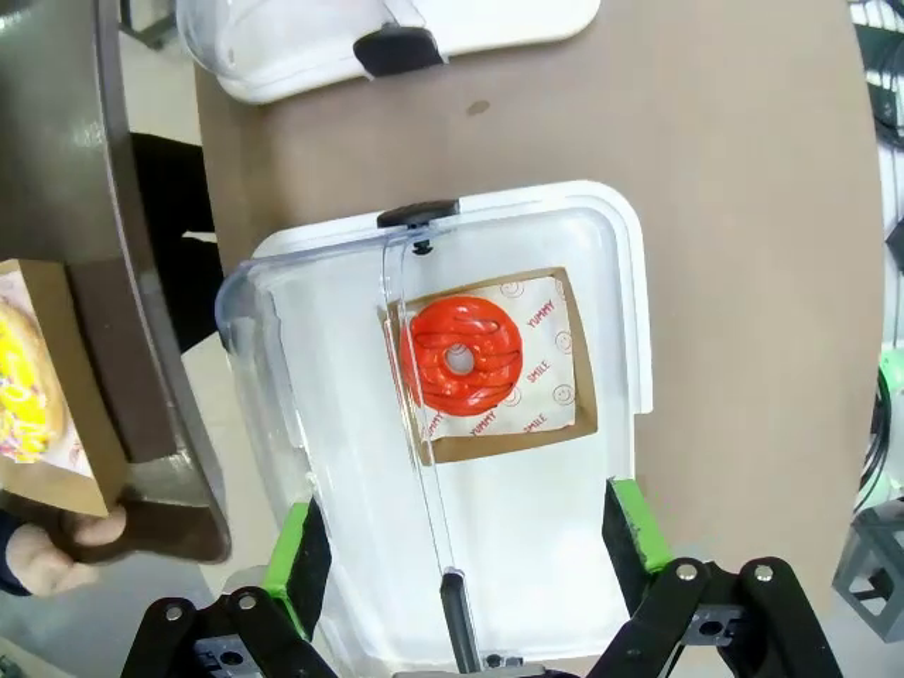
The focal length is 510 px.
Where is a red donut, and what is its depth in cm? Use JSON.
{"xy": [472, 324], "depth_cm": 36.7}
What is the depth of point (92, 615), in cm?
202.2
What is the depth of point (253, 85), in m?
0.35
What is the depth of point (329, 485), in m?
0.46
